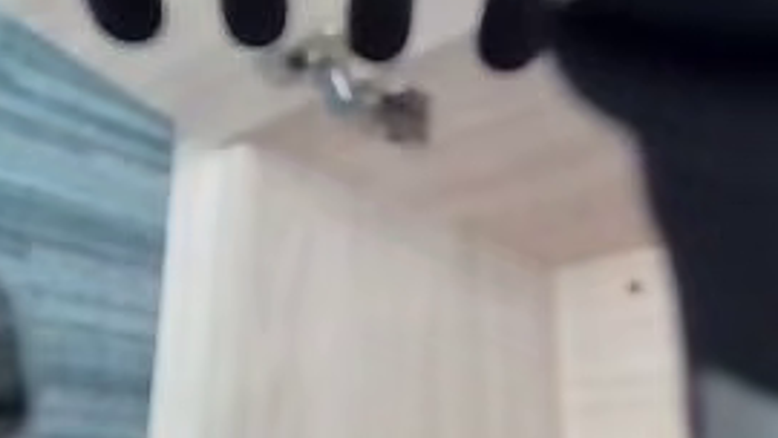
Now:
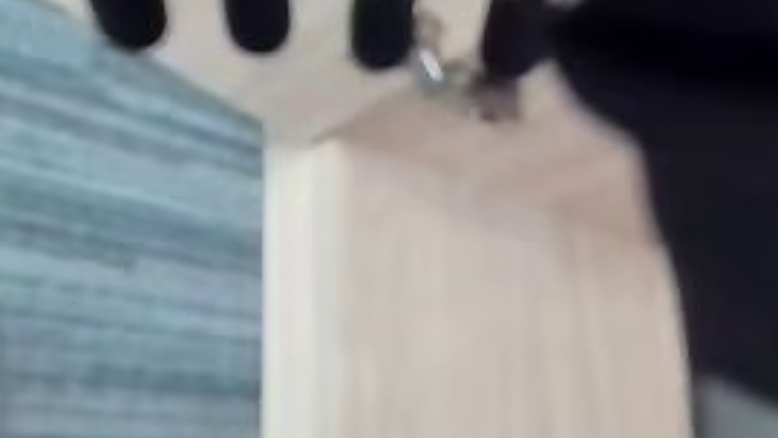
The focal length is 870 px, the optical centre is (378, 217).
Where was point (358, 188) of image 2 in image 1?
[265, 194]
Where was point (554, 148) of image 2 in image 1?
[461, 168]
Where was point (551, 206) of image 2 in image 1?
[456, 221]
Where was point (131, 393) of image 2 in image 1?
hidden
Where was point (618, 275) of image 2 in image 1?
[516, 291]
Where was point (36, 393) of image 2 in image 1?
out of view
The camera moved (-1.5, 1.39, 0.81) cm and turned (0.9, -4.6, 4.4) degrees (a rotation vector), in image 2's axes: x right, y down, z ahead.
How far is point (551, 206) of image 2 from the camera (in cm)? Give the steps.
In image 1: (456, 221)
Lens distortion: small
Corrected for the turn = (456, 221) rotated by (-0.9, 4.6, -4.4) degrees = (528, 226)
Shift in x = 528 - 551 = -23 px
Pixels from centre = 528 - 378 = 150 px
Depth = (focal length * move right - pixels from centre * move ahead) / shift = (870 * (-1.5) - 150 * 0.81) / (-23) = (-1305 - 121.5) / (-23) = -1426.5 / (-23) = 62.0 cm
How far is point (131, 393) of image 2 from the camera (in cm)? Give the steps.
In image 1: hidden, so can't triangulate
Estimated depth ≈ 46.4 cm
